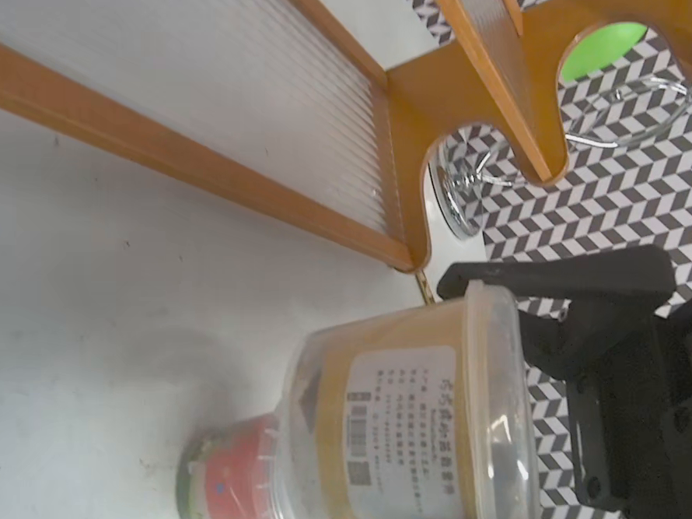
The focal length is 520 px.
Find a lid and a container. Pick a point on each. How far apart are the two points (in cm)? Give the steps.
Lid: at (491, 325), depth ≈ 14.5 cm
Container: at (408, 449), depth ≈ 13.7 cm
Difference across the image ≈ 3.8 cm
Depth difference = 14.5 - 13.7 = 0.8 cm
Straight-line distance = √(difference across the image² + depth difference²) = √(3.8² + 0.8²) = 3.9 cm
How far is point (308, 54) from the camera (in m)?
0.429
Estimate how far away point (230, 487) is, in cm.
22.5
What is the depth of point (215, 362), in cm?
27.9
